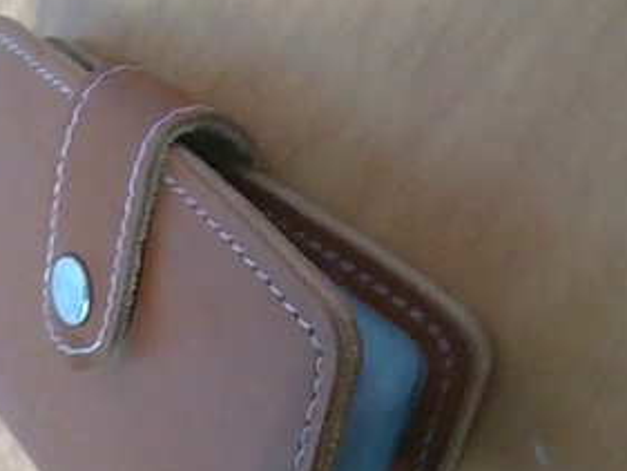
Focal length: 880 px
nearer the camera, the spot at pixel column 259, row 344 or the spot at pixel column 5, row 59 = The spot at pixel column 259, row 344.
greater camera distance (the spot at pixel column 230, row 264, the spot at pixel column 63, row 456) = The spot at pixel column 63, row 456.
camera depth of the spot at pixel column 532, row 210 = 3.6 in.
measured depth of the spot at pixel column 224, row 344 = 3.9 in.
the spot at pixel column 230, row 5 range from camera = 4.8 in.
